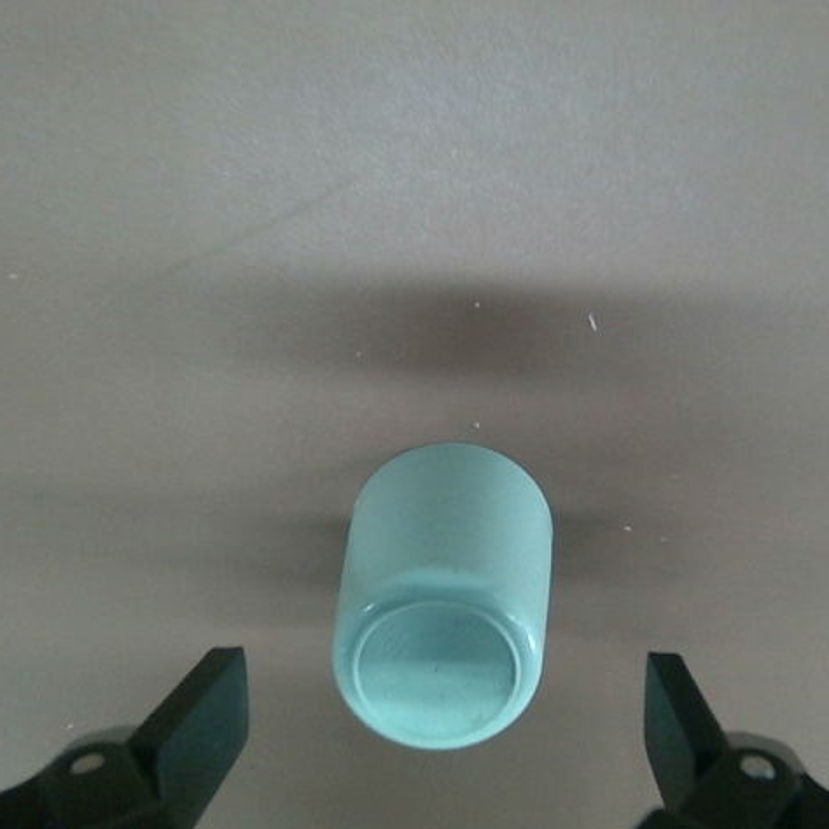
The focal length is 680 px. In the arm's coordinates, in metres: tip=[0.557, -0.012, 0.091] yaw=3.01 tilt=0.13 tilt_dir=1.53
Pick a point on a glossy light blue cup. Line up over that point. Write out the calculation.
Glossy light blue cup: at (441, 628)
Going straight down, the gripper lands at: (454, 641)
Offset right in the picture ≈ -0.003 m
Offset up in the picture ≈ 0.004 m
Picture right, in the arm's axes = (cos(yaw), sin(yaw)) = (cos(3.01), sin(3.01)) = (-0.991, 0.131)
Picture up, in the arm's axes = (-sin(yaw), cos(yaw)) = (-0.131, -0.991)
Move = offset right × picture right + offset up × picture up = -0.003 × (-0.991, 0.131) + 0.004 × (-0.131, -0.991) = (0.002, -0.004) m
Goal = tip + move = (0.557, -0.012) + (0.002, -0.004) = (0.559, -0.016) m
Length of the move = √(0.002² + (-0.004)²) = 0.004 m
Lined up to begin with (within 0.02 m)? 0.004 < 0.02, so yes
